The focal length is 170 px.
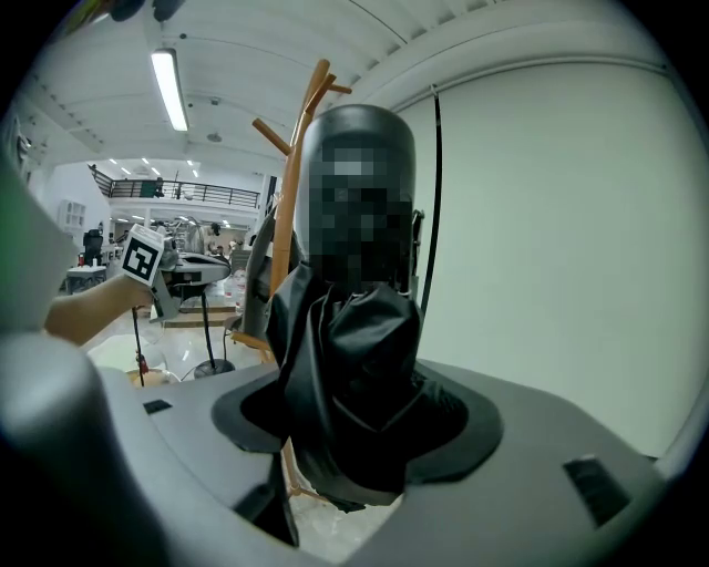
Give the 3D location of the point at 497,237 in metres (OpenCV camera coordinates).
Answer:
(0.666, -0.203, 0.634)

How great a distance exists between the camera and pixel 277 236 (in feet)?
0.917

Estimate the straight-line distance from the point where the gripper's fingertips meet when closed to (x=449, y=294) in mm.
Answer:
896

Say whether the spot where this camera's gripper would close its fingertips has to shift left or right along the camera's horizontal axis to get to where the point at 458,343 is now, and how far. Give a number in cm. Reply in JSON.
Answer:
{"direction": "right", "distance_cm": 55.6}

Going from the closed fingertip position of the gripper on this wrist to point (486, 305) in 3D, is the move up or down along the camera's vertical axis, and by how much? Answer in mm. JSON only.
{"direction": "down", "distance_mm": 64}

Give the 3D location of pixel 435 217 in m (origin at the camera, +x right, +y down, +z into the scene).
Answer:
(0.470, -0.371, 0.894)

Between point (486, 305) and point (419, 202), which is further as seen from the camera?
point (419, 202)

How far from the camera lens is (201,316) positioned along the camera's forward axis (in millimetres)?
2002

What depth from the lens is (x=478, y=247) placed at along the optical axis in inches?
28.11

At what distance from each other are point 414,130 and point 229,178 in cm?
721.3

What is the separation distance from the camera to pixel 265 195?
6.193 meters

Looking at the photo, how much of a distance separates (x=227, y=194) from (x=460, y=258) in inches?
312.89

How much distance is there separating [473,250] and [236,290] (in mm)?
3121

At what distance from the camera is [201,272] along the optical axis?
0.753ft

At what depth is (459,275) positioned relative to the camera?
0.798 m

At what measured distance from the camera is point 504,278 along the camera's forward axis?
2.023 feet

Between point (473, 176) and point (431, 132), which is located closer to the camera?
point (473, 176)

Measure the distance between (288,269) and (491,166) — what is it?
103.5 cm

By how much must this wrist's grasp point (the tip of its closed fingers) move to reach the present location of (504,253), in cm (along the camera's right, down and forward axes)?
(68.8, -18.0, 50.7)

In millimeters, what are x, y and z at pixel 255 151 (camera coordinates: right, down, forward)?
(-1814, -2347, 2308)

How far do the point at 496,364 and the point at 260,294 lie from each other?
99.6 centimetres

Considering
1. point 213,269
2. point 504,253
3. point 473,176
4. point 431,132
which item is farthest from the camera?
point 431,132

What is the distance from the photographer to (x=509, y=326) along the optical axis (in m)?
0.590

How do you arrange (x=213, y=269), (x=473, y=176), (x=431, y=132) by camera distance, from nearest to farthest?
(x=213, y=269) → (x=473, y=176) → (x=431, y=132)

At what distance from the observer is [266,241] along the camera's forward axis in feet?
1.046

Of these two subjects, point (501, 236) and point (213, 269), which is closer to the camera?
point (213, 269)

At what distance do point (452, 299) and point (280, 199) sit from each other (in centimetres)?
89.2
